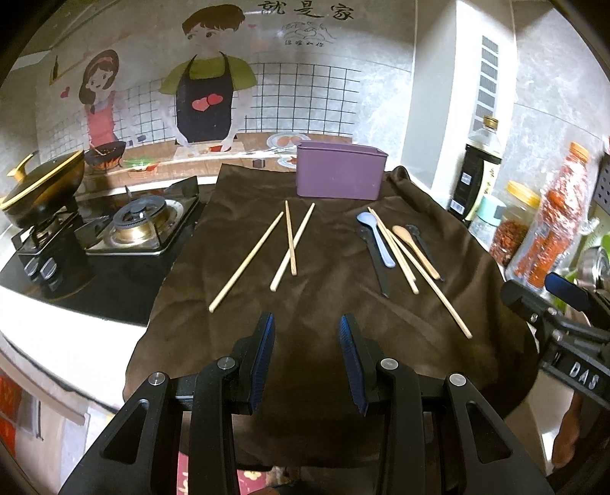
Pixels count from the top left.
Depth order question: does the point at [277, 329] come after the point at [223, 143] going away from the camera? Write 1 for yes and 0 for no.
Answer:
0
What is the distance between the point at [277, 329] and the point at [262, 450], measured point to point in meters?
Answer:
0.122 metres.
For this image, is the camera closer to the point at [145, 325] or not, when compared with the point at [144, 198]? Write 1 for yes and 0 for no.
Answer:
1
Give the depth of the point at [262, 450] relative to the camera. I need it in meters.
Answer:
0.134 metres.
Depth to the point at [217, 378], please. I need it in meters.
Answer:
0.068 metres.
